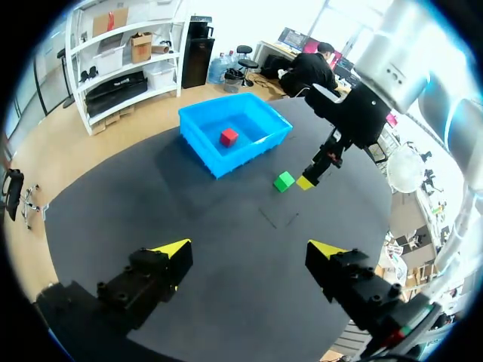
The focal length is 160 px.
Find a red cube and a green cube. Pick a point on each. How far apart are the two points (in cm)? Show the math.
Red cube: at (229, 137), depth ≈ 33.9 cm
Green cube: at (284, 181), depth ≈ 32.9 cm
Difference in the image plane ≈ 15.3 cm
Depth difference = 33.9 − 32.9 = 1.0 cm
Distance = √(difference in the image plane² + depth difference²) = √(15.3² + 1.0²) = 15.3 cm
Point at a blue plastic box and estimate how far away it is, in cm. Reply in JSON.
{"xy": [260, 127], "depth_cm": 43.6}
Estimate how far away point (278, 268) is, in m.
0.26
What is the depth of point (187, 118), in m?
0.28
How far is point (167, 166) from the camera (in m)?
0.30
